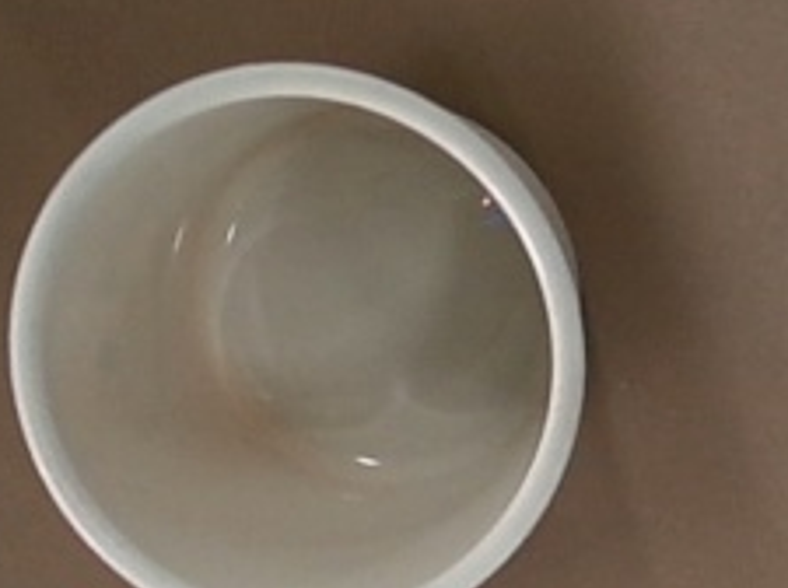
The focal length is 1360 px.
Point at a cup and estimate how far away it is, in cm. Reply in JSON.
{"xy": [302, 330], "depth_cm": 30.7}
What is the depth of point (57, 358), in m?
0.233
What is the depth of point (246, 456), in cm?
29.7
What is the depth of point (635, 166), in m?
0.296
